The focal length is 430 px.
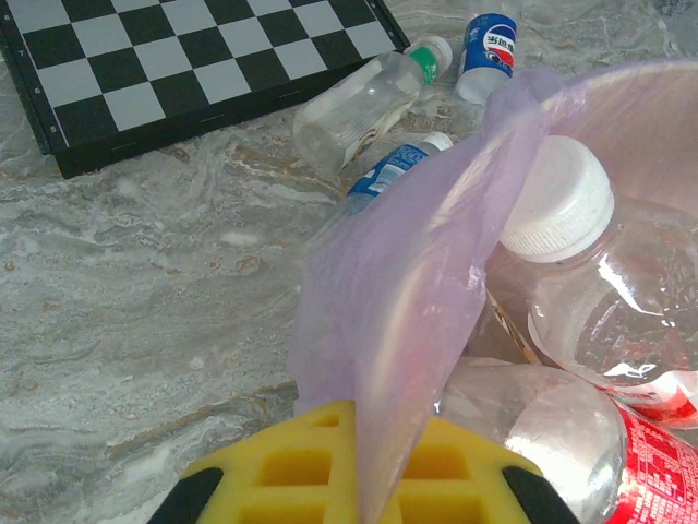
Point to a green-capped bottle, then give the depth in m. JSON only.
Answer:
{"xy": [360, 104], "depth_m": 0.392}

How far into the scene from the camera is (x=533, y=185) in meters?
0.112

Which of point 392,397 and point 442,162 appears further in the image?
point 442,162

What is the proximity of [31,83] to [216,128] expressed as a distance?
15.1cm

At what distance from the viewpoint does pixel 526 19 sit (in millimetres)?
552

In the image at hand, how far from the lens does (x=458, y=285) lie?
0.078m

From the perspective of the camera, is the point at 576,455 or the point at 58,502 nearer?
the point at 576,455

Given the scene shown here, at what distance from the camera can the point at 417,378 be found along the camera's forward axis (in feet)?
0.229

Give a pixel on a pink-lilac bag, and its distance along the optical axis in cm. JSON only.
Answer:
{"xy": [404, 317], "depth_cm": 7.3}

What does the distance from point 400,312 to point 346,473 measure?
27mm

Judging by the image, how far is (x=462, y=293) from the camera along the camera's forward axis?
3.04 inches

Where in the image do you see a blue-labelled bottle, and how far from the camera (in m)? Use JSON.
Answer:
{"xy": [488, 44], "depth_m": 0.448}

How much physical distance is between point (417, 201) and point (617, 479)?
0.365 ft

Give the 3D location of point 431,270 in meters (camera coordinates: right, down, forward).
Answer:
(0.014, 0.001, 0.078)

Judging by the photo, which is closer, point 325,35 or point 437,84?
point 325,35

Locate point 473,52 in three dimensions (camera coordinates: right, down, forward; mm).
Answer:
(127, -223, 452)

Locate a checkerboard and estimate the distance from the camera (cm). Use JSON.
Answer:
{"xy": [164, 66], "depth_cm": 38.4}

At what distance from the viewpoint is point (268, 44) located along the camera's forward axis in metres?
0.412

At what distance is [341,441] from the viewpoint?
71 millimetres

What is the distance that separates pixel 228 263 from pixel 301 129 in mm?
137

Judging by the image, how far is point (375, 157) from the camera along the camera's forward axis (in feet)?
1.457
